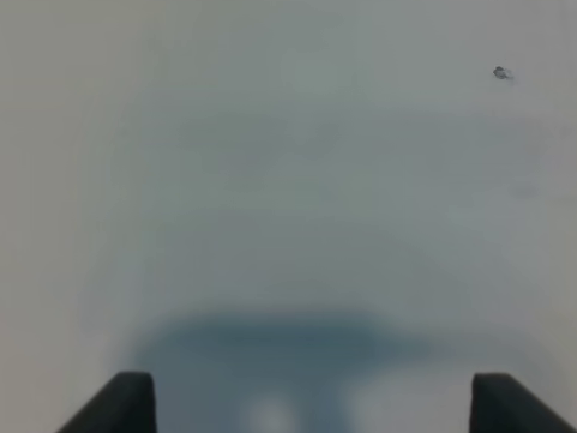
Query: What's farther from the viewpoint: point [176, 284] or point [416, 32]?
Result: Point [416, 32].
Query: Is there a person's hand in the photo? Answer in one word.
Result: No
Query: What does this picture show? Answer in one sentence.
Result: A smooth, pale grey-blue surface with blurry reflections and a tiny dark speck near the upper right, with two dark gripper tips at the bottom corners.
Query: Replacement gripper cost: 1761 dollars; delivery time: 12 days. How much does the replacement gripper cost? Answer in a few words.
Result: 1761 dollars
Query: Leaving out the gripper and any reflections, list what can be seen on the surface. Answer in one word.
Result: Speck
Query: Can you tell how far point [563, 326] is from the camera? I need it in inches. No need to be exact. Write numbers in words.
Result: Thirteen inches.
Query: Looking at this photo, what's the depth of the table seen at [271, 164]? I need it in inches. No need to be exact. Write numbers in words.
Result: Fourteen inches.
